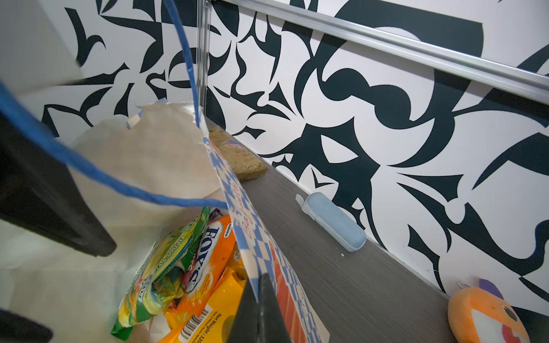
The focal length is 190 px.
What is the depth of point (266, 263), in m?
0.099
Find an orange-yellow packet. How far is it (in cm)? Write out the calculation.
Pixel: (218, 241)
Endpoints: (192, 268), (217, 280)
Size in the image = √((217 − 192)² + (280 − 268)²) = 28 px
True size ≈ 3.6 cm
Distance = focal length × true size ÷ size in the image = 190 × 3.6 ÷ 28 = 24.4 cm
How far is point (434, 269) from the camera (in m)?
0.488
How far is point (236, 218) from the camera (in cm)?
10.2
